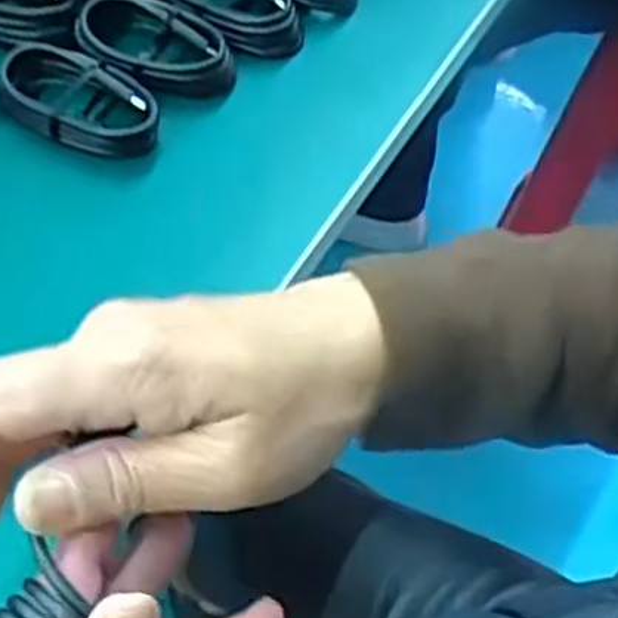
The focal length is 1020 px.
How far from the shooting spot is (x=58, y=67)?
462mm

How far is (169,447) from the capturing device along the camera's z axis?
0.26 m

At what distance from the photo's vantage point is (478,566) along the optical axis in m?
0.56

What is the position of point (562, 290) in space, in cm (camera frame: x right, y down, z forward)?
(7.3, -0.5, 29.8)

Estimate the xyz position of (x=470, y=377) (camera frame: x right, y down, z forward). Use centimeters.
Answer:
(4.8, 2.0, 30.0)

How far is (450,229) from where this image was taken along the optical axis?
127.3cm

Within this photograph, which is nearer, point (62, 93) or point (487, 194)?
point (62, 93)

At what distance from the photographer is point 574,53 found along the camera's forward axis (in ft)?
3.23

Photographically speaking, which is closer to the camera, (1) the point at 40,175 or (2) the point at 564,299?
(2) the point at 564,299

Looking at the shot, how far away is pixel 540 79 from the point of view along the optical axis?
1.05m

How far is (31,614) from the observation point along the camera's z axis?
24.2 cm

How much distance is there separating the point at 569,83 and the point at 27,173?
68.9 centimetres

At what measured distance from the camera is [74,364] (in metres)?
0.25

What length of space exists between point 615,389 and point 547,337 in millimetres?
32

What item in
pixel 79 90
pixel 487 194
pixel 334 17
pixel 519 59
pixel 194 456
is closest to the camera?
pixel 194 456

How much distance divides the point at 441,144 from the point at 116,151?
0.77 metres

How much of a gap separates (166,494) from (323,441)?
4.4cm

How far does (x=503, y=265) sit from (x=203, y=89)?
21.4 centimetres

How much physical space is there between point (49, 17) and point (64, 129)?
64 millimetres

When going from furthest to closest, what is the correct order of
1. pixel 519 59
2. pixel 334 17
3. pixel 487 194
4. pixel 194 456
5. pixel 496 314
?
pixel 487 194, pixel 519 59, pixel 334 17, pixel 496 314, pixel 194 456

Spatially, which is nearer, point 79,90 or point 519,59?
point 79,90

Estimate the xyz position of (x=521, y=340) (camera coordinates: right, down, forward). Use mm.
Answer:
(62, 9, 297)

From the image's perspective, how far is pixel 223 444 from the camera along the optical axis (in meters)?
0.26
